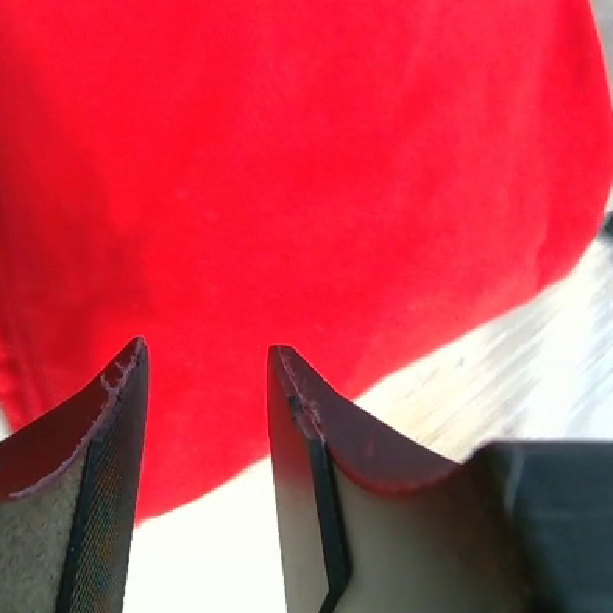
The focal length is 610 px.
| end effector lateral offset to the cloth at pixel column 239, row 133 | right 0.3 in |
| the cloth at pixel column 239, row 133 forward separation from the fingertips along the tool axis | 2.2 in |
